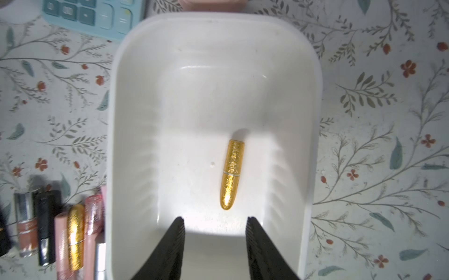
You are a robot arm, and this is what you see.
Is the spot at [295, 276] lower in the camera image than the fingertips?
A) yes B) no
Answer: A) yes
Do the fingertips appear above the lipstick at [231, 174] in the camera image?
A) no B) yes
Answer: A) no
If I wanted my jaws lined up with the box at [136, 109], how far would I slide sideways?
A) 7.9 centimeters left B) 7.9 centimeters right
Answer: A) 7.9 centimeters left
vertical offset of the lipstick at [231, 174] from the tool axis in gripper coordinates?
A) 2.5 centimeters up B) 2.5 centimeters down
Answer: B) 2.5 centimeters down
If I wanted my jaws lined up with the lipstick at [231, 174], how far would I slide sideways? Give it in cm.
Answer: 1.4 centimeters right
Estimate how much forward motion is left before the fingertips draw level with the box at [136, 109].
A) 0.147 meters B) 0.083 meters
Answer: B) 0.083 meters
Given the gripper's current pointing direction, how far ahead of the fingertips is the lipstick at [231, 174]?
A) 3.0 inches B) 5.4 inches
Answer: A) 3.0 inches
